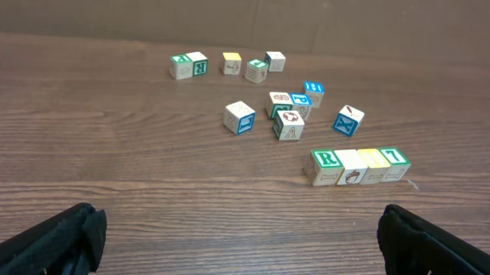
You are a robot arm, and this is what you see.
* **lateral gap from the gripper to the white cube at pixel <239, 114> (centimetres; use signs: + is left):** -1.0
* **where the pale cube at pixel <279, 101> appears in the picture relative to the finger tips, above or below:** above
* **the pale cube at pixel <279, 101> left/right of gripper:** right
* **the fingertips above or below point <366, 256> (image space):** above
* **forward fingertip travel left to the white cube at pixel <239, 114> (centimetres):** 26.0
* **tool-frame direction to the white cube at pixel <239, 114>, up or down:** down
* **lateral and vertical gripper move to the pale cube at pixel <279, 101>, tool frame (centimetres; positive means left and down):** (-6.8, 7.7)
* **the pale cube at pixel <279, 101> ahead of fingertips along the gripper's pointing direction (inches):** 11.9
